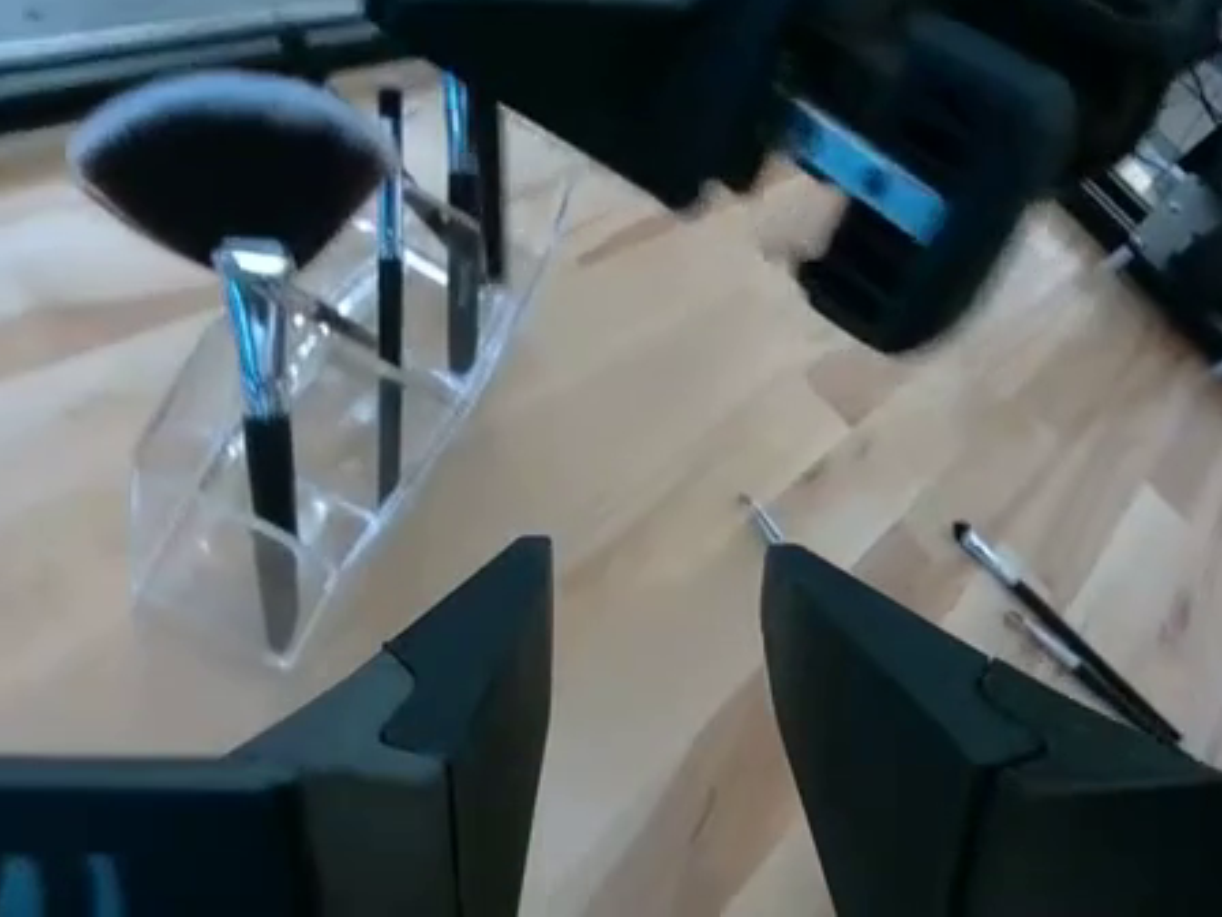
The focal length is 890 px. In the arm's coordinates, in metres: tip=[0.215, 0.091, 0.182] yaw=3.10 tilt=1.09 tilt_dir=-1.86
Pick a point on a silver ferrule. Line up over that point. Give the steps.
Silver ferrule: pixel (252, 263)
Spot straight below the gripper: (346, 890)
Error right in the image ≈ -0.067 m
Error up in the image ≈ 0.112 m
Image right, in the arm's axes = (cos(yaw), sin(yaw)) = (cos(3.10), sin(3.10)) = (-0.999, 0.042)
Image up, in the arm's axes = (-sin(yaw), cos(yaw)) = (-0.042, -0.999)
Move = error right × image right + error up × image up = -0.067 × (-0.999, 0.042) + 0.112 × (-0.042, -0.999) = (0.062, -0.115) m
Target = tip + move = (0.215, 0.091) + (0.062, -0.115) = (0.277, -0.024) m
Length of the move = √(0.062² + (-0.115)²) = 0.131 m
Lined up already (within 0.02 m)? 0.131 ≥ 0.02, so no
